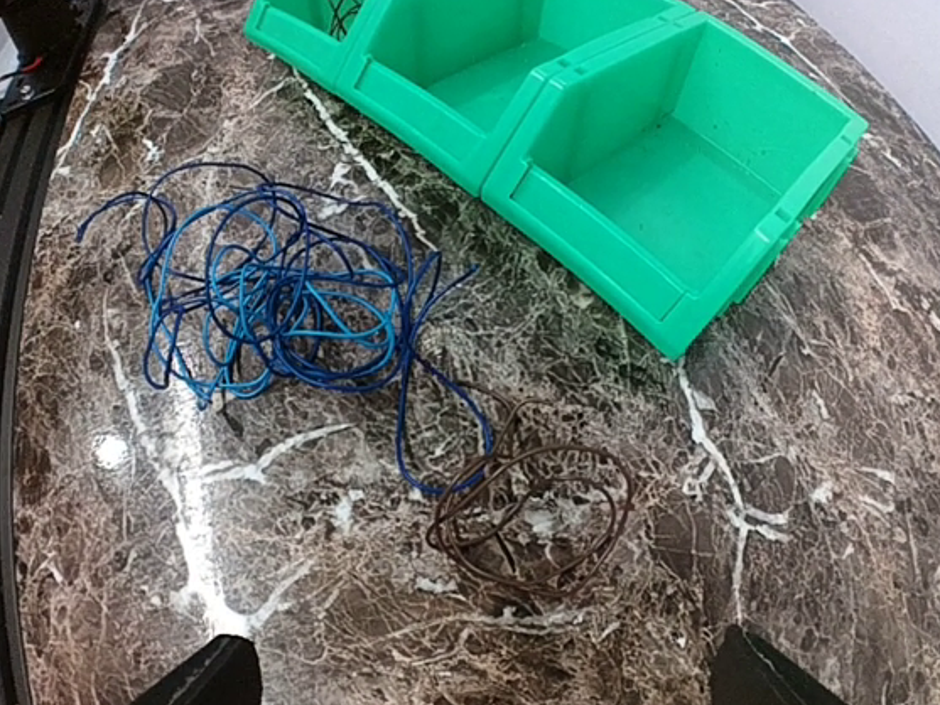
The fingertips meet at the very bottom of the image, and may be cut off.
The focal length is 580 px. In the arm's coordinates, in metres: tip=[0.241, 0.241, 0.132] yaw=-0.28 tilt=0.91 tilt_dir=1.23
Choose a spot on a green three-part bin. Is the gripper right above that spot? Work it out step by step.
Green three-part bin: pixel (628, 130)
Going straight down, the gripper lands at: (461, 661)
Error right in the picture: about 0.093 m
Error up in the picture: about 0.277 m
Picture right, in the arm's axes = (cos(yaw), sin(yaw)) = (cos(-0.28), sin(-0.28)) = (0.961, -0.276)
Picture up, in the arm's axes = (-sin(yaw), cos(yaw)) = (0.276, 0.961)
Move = error right * picture right + error up * picture up = 0.093 * (0.961, -0.276) + 0.277 * (0.276, 0.961) = (0.166, 0.241) m
New position = tip + move = (0.241, 0.241) + (0.166, 0.241) = (0.407, 0.482) m
Length of the move = sqrt(0.166^2 + 0.241^2) = 0.293 m
Lined up (within 0.02 m)? 0.293 >= 0.02, so no
